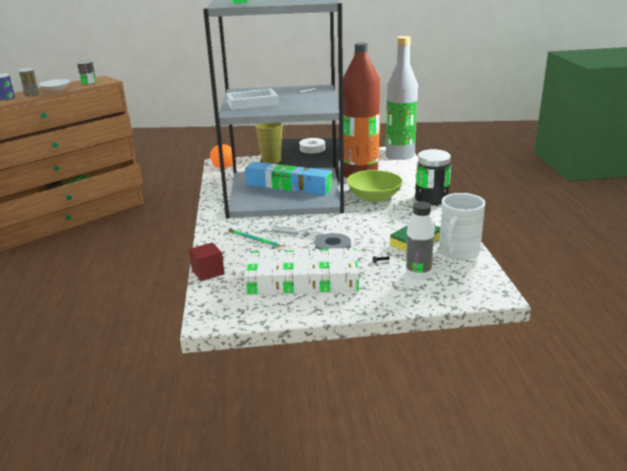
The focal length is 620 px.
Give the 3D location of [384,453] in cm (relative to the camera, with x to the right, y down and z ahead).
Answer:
(20.5, 63.0, 178.5)

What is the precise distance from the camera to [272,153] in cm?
158.8

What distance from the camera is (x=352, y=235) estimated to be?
1.234m

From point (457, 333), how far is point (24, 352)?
1590 mm

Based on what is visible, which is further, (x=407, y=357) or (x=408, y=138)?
(x=407, y=357)

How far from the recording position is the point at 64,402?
6.622 ft

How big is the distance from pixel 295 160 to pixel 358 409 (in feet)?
2.741

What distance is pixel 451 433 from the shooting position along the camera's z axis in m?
1.847

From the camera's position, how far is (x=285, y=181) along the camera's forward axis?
139.6 cm

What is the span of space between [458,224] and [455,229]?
0.46 inches

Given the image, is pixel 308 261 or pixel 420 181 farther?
pixel 420 181

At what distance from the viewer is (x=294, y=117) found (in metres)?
1.226

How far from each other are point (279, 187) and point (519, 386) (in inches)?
44.84

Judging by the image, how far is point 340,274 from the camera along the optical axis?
102.8 cm

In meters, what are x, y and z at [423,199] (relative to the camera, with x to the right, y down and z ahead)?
(0.239, -0.078, 1.340)

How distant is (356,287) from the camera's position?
1040 mm

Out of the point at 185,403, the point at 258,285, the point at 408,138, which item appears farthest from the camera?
the point at 185,403
